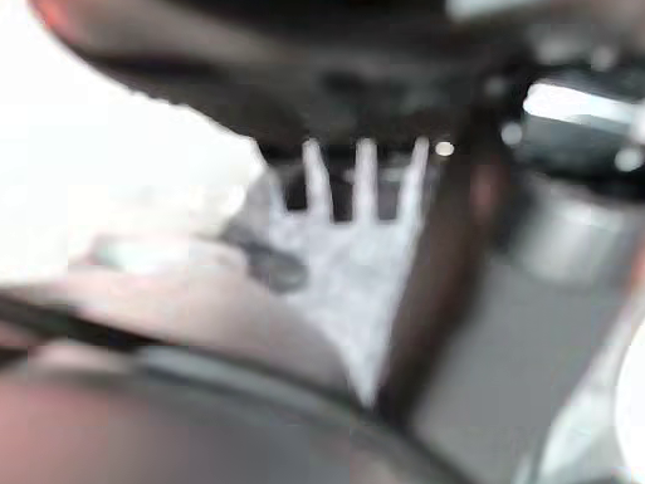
depth to the point at (472, 379) - 0.060 meters.
the point at (441, 402) camera depth - 0.066 meters.
depth reading for the point at (397, 355) - 0.073 meters.
the point at (472, 379) → the point at (306, 444) length - 0.030 meters.
estimated depth of the point at (582, 314) - 0.049 meters.
Euclidean the point at (397, 355)–the point at (582, 314) - 0.034 meters.
the point at (573, 384) to the point at (441, 402) dist - 0.022 meters.
